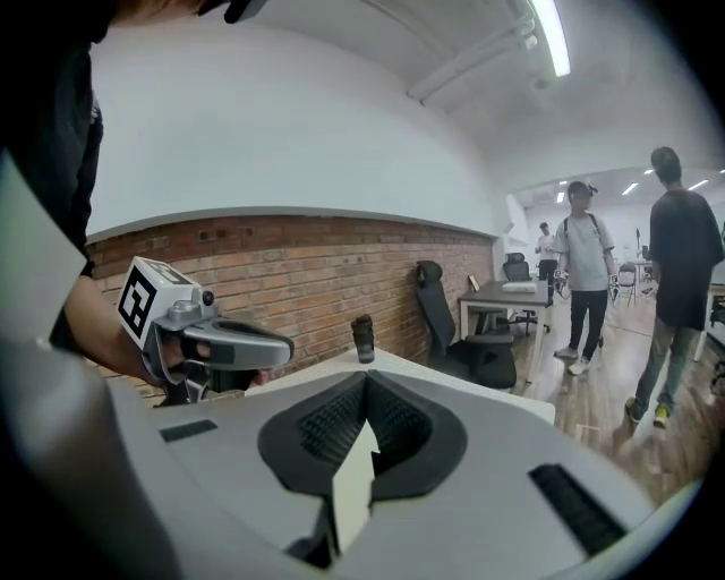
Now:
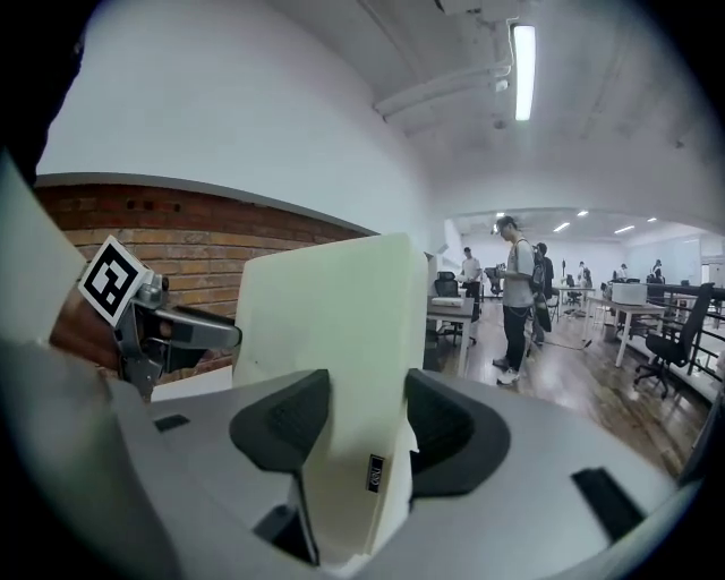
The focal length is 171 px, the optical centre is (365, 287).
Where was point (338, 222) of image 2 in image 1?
[399, 219]
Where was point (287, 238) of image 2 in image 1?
[355, 243]
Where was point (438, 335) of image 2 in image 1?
[510, 324]
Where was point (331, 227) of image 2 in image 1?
[394, 224]
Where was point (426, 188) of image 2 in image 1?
[479, 165]
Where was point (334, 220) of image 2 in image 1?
[395, 217]
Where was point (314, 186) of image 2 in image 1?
[373, 188]
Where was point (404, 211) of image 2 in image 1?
[463, 194]
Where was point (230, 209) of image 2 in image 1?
[299, 224]
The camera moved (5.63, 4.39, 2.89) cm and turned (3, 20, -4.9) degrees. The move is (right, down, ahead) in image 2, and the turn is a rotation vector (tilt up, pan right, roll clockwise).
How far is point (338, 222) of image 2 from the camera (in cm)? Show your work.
Same point in image 1: (399, 219)
Lens distortion: small
With the camera's turn undone = (399, 219) rotated by (-3, -20, 4.9) degrees = (344, 231)
Parallax in y = 231 - 222 = 9 px, too small to triangulate
Depth ≈ 102.7 cm
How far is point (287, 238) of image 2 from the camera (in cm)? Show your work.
Same point in image 1: (355, 243)
Lens distortion: small
With the camera's turn undone = (355, 243) rotated by (-3, -20, 4.9) degrees = (296, 246)
Parallax in x = 296 - 287 = 9 px, too small to triangulate
Depth ≈ 84.2 cm
